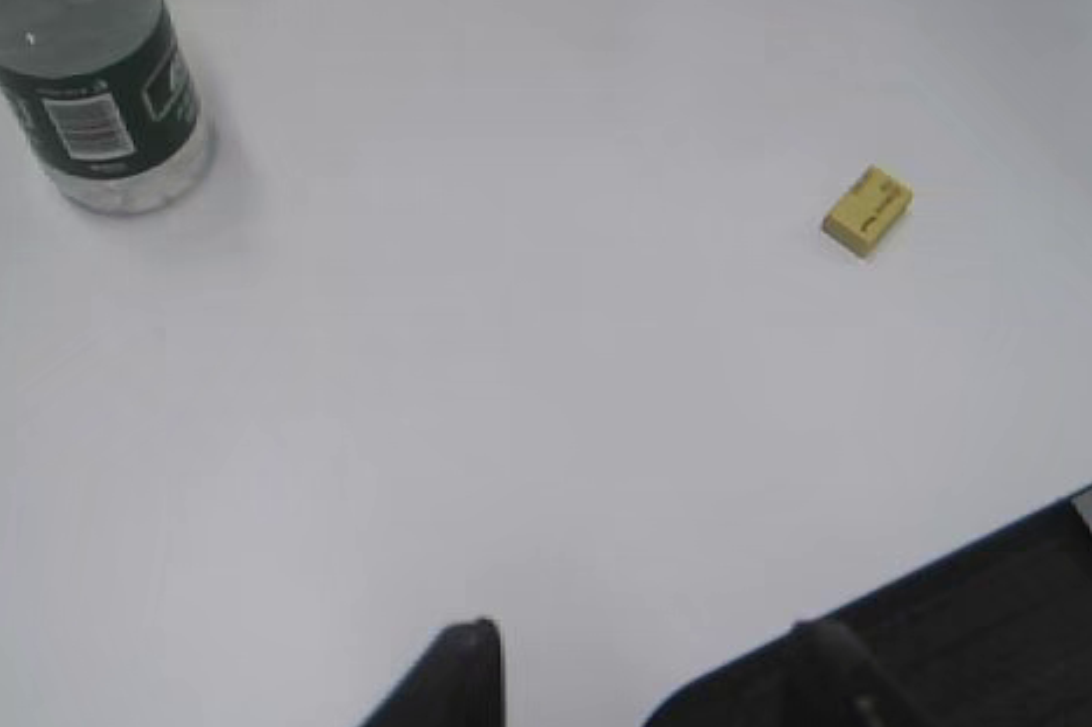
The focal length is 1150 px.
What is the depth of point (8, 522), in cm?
37.3
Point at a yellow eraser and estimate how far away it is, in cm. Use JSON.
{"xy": [878, 199], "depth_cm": 44.9}
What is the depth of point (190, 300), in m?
0.41
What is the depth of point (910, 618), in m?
1.14
